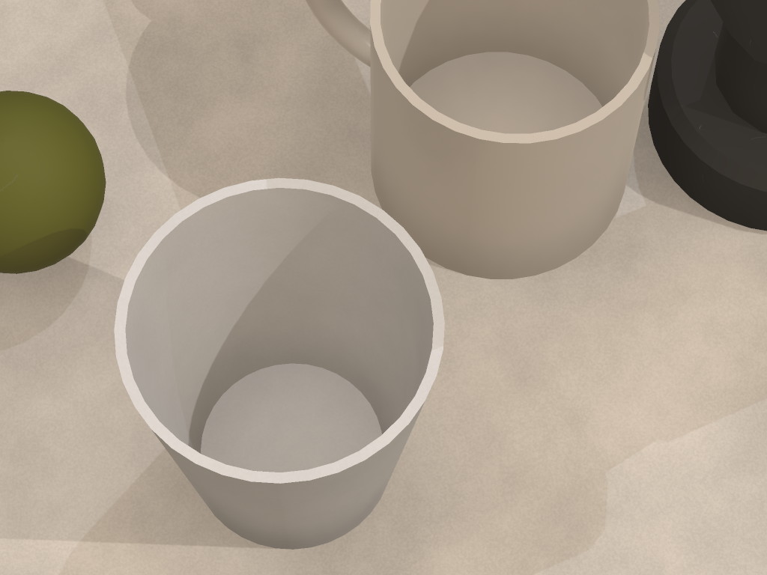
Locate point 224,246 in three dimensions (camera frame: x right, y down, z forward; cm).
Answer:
(-4.5, -1.2, 65.6)

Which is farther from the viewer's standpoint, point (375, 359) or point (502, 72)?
point (502, 72)

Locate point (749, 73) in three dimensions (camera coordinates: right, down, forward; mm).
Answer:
(110, -64, 698)

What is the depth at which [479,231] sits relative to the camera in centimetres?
70.7

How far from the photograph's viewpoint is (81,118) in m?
0.761

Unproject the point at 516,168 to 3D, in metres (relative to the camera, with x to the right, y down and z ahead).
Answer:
(0.038, -0.034, 0.666)

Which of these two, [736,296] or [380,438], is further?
[736,296]

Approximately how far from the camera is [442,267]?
740 millimetres

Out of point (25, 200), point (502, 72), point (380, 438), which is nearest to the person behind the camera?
point (380, 438)

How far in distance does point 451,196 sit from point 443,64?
8.7cm

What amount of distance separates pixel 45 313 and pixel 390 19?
0.144 m

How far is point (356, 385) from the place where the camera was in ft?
2.355

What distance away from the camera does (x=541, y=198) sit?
27.02 inches

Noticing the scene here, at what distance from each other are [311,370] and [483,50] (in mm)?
126

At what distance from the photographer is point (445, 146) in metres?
0.664

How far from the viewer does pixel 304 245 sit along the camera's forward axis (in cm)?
66.3

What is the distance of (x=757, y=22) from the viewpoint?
644mm

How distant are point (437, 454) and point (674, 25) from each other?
0.511 ft

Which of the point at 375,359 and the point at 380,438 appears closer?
the point at 380,438

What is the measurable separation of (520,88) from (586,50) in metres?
0.029

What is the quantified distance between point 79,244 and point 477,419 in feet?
0.442

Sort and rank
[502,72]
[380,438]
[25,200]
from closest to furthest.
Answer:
[380,438] → [25,200] → [502,72]

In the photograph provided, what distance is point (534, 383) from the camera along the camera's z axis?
0.724 metres
